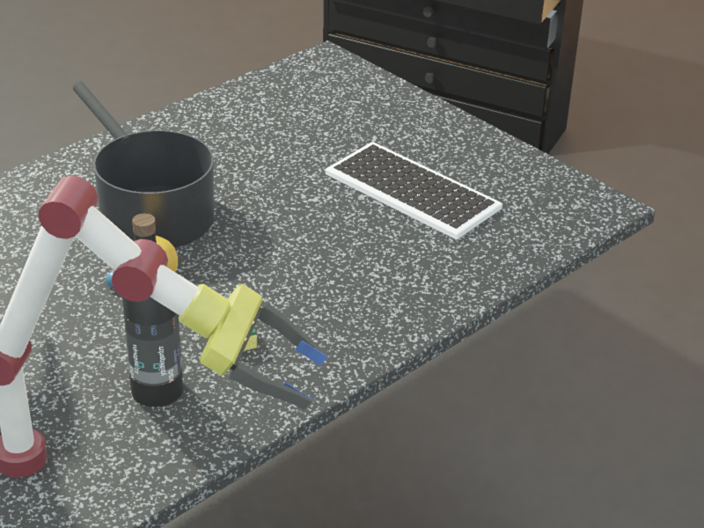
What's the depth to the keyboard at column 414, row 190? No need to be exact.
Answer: 2.4 m
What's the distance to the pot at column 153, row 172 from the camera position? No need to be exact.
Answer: 2.4 m
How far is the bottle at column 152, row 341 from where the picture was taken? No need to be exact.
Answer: 1.9 m
